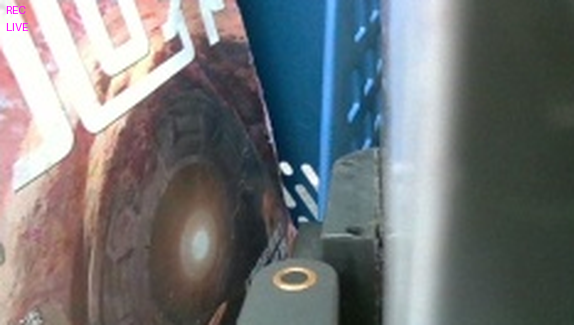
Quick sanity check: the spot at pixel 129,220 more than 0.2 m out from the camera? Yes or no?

no

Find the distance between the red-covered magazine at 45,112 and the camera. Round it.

roughly 0.12 m

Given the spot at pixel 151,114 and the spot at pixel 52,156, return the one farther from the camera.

the spot at pixel 151,114

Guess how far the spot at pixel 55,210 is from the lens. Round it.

roughly 0.12 m

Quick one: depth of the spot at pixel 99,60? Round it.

roughly 0.13 m

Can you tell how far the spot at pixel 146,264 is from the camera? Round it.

roughly 0.15 m

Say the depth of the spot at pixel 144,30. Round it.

roughly 0.15 m

